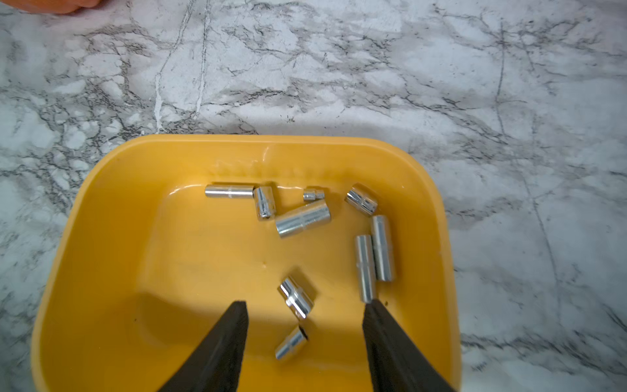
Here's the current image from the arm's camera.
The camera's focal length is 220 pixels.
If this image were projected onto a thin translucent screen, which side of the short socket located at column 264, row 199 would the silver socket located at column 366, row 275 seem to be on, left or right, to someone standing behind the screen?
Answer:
Left
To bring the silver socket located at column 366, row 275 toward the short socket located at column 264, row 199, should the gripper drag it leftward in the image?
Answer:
Yes
